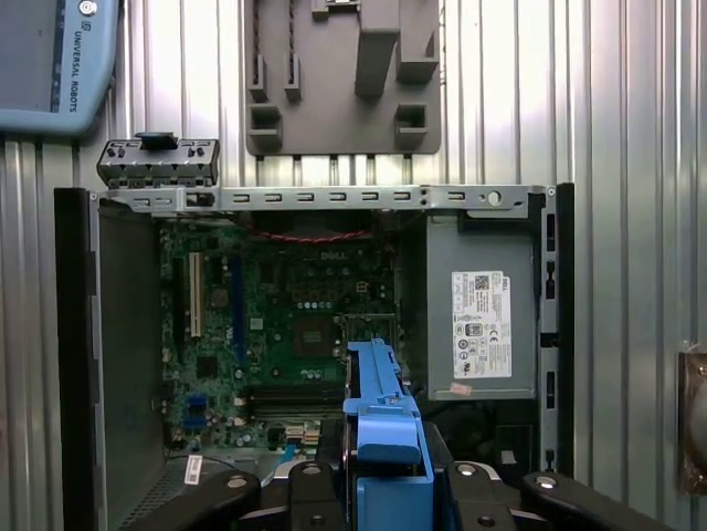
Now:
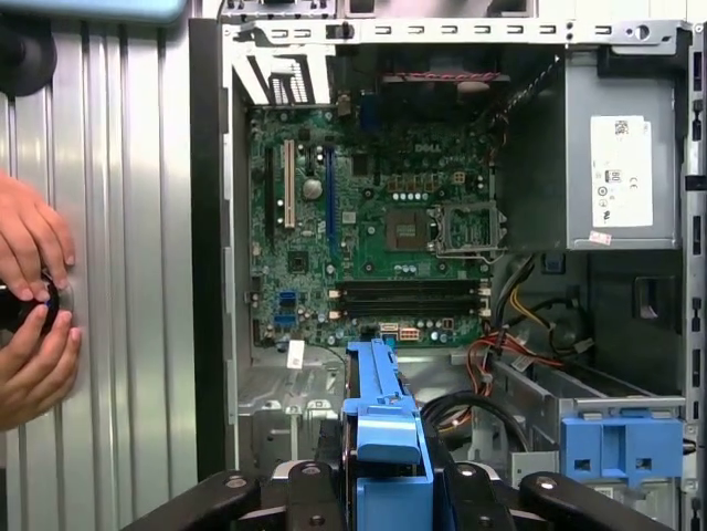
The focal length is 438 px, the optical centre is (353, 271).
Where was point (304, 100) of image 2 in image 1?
hidden
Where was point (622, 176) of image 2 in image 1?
[482, 329]
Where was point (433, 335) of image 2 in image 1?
hidden
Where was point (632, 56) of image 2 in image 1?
[486, 219]
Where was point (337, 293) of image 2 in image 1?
[242, 401]
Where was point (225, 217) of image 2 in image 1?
[94, 376]
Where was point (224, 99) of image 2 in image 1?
[91, 263]
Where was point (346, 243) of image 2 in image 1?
[254, 349]
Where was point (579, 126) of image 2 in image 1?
[439, 282]
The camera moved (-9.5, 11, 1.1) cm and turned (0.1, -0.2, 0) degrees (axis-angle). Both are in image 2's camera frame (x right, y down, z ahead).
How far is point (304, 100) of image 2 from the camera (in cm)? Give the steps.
Same point in image 1: hidden, so can't triangulate
Depth ≈ 42.1 cm
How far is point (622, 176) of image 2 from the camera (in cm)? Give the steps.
Same point in image 1: (482, 329)
Lens distortion: small
Without the rotation = (482, 329) rotated by (-0.1, 0.2, 0) degrees = (484, 330)
Parallax in y = 330 − 176 = 154 px
Pixels from centre = 330 − 271 = 59 px
Depth = (focal length × move down − pixels from centre × move ahead) ÷ parallax = (438 × 11 − 59 × 1.1) ÷ 154 = (4818 − 64.9) ÷ 154 = 4753.1 ÷ 154 = 30.9 cm
